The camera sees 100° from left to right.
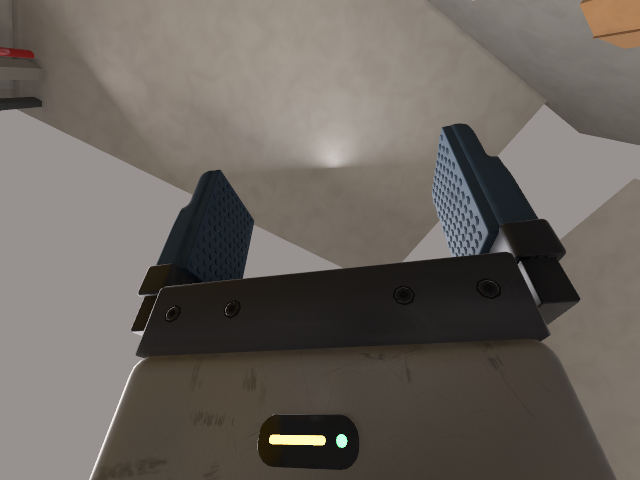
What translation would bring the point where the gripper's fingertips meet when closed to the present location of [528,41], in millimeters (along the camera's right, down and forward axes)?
(2344, -2209, 2900)

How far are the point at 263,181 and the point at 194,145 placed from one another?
128.2cm

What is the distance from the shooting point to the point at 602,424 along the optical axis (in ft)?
12.738

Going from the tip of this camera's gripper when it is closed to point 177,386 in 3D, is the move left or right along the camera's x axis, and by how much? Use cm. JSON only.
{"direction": "left", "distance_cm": 3.7}

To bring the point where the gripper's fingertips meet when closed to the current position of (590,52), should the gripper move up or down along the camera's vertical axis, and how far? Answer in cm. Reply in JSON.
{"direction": "up", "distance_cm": 177.1}

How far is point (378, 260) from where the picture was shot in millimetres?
5721

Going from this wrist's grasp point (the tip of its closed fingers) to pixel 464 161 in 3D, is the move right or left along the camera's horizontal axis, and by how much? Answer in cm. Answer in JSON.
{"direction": "right", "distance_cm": 4.4}

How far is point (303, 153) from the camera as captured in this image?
4626 mm

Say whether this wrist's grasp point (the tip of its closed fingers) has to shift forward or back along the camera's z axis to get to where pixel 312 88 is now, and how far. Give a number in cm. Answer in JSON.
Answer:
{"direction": "forward", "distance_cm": 399.8}

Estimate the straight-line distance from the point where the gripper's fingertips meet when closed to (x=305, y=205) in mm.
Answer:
5036

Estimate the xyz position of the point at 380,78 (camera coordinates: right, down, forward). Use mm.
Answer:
(909, -2427, 4039)

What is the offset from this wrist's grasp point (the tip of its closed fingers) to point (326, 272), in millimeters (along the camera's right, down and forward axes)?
(-3, 36, -58)

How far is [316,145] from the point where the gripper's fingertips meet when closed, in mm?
4697

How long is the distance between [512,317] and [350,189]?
4998 millimetres

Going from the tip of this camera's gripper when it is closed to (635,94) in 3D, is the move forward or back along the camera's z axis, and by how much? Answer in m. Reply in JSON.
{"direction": "forward", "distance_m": 2.610}

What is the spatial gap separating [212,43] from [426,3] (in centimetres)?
300.2

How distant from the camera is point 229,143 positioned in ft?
14.995

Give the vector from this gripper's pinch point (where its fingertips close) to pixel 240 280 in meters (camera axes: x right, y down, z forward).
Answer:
(-0.027, 0.039, -0.053)

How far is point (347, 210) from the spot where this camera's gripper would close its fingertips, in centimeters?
507.7

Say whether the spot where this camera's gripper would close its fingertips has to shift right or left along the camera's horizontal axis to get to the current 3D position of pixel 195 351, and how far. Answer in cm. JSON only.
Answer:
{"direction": "left", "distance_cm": 3.5}
